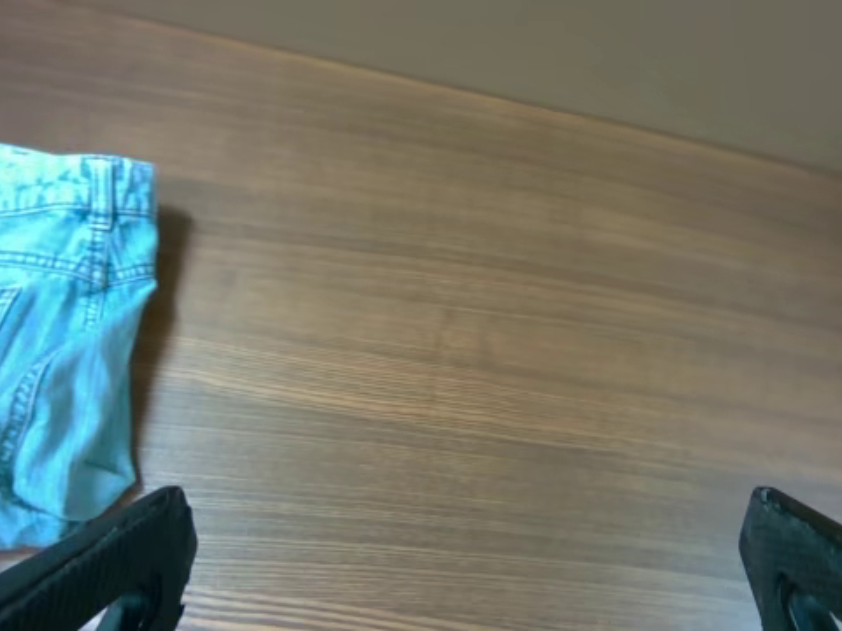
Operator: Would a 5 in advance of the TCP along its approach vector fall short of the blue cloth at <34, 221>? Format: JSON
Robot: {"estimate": true}
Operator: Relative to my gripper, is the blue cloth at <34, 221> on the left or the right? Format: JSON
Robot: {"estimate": "left"}
